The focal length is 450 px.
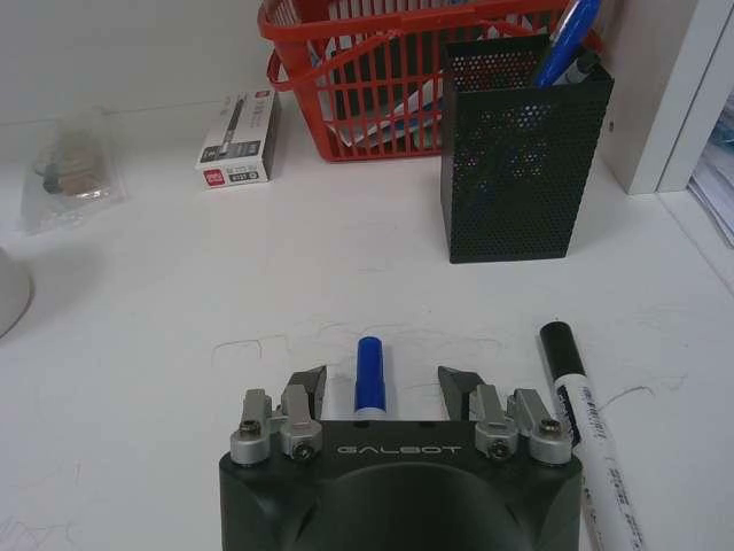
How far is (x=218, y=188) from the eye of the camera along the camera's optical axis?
38.0 centimetres

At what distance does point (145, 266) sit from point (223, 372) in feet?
0.40

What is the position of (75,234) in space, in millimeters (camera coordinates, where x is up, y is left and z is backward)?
(34, 230, -357)

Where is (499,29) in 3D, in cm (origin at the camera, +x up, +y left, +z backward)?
(15.8, -8.8, -28.3)

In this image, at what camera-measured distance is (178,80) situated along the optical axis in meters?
0.50

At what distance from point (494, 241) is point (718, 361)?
12.5 centimetres

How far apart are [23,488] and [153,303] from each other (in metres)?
0.12

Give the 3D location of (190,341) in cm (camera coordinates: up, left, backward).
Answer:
(-3.8, 10.1, -26.4)

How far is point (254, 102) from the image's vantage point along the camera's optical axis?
0.44m

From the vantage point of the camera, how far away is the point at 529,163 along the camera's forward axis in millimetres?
230

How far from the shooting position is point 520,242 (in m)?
0.27

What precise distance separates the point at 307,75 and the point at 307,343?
0.628 ft

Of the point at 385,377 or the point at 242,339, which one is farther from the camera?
the point at 242,339

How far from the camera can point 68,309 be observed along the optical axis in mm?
296

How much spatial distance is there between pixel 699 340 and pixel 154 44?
539 millimetres

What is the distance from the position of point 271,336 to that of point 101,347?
0.346 ft

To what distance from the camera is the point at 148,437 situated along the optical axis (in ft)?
0.73

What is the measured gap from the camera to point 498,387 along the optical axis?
220 millimetres

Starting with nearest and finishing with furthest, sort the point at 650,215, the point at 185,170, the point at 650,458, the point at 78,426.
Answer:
the point at 650,458, the point at 78,426, the point at 650,215, the point at 185,170

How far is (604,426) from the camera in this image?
7.46 inches

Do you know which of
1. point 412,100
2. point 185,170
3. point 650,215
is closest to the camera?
point 650,215

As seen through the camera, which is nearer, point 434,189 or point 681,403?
point 681,403

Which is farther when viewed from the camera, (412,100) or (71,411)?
(412,100)
